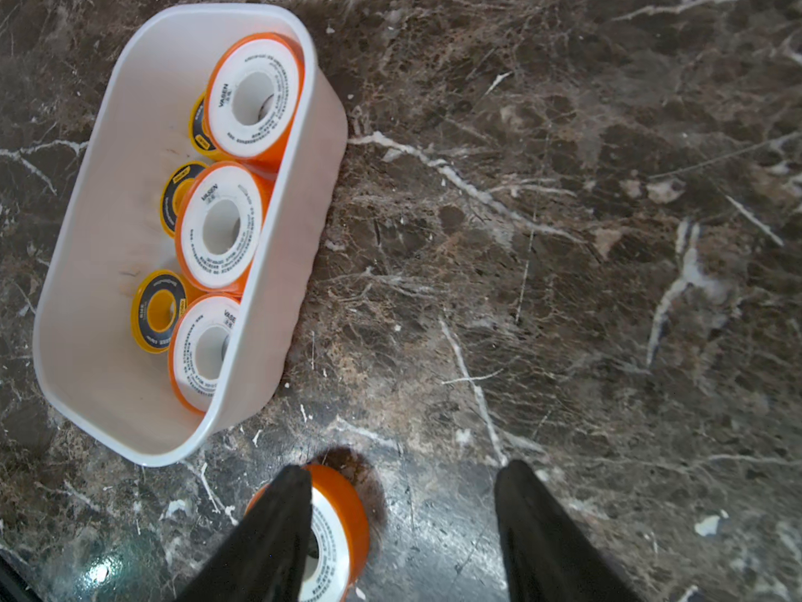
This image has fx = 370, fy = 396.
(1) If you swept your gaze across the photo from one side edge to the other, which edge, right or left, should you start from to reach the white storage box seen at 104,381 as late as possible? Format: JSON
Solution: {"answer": "right"}
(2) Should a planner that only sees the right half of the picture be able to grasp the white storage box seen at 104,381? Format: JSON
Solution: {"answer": "no"}
